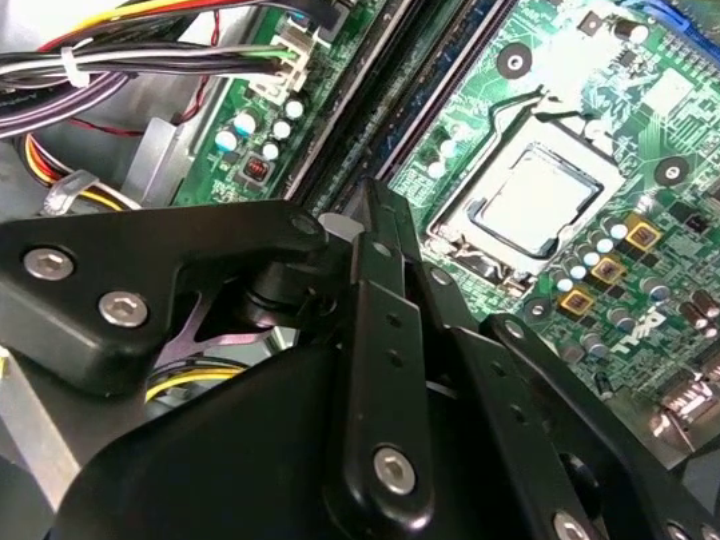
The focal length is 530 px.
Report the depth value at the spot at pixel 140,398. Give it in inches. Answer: 3.0 in
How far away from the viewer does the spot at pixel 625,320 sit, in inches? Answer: 8.9 in
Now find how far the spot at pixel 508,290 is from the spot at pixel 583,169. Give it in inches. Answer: 2.3 in
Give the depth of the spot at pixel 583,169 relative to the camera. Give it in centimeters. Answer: 19.4 cm
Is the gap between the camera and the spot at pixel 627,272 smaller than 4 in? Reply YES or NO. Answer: NO
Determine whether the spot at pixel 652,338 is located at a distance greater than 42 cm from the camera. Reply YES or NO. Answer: NO
